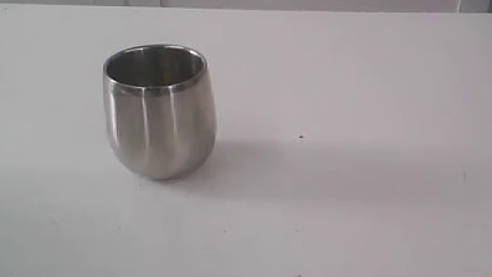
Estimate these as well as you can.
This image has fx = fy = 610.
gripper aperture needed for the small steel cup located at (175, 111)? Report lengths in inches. roughly 2.8 inches
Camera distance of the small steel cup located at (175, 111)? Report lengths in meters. The depth is 0.396 meters.
